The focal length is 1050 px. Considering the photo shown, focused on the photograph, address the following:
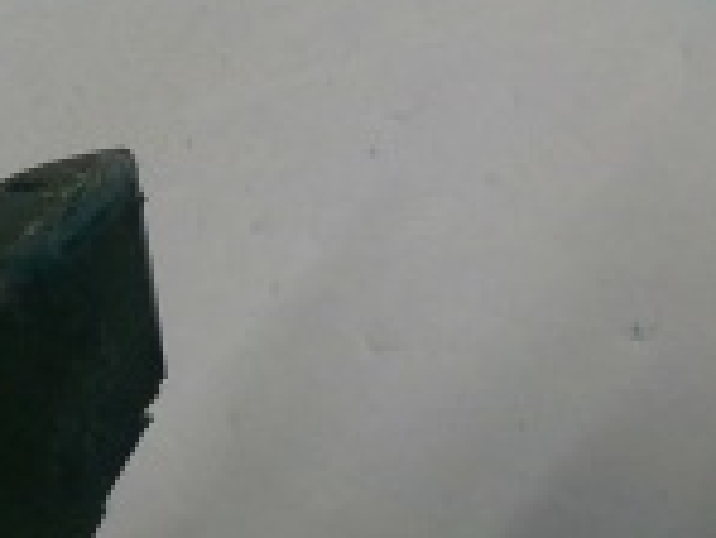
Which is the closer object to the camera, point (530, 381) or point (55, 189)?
point (55, 189)

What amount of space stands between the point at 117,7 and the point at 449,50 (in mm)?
69

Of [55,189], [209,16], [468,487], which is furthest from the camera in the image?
[209,16]

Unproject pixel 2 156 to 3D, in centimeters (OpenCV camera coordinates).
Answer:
(-6.1, -2.0, 19.2)

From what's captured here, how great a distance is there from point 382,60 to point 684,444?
83 millimetres

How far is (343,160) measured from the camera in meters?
0.17

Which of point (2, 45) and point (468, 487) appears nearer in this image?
point (468, 487)

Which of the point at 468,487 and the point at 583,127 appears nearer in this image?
the point at 468,487

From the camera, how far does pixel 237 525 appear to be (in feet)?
0.46

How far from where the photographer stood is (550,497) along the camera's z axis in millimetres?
128

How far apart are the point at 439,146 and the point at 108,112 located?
63mm

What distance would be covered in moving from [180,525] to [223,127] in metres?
0.07

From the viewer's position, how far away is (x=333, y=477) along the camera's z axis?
0.459 ft

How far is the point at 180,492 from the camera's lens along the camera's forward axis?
14.7cm

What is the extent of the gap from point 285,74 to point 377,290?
0.05 meters

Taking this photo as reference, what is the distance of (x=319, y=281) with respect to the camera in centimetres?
15.6

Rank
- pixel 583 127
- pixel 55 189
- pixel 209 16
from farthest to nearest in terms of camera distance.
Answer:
pixel 209 16 > pixel 583 127 > pixel 55 189

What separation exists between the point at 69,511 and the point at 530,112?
97 mm

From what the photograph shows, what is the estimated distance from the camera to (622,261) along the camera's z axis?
0.14 m

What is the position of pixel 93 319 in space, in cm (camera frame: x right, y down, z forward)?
(-2.2, 0.4, 9.3)

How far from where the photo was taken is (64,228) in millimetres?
90

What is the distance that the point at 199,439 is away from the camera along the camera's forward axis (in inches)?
5.91

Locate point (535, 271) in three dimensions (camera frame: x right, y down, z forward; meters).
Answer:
(0.025, 0.000, 0.145)
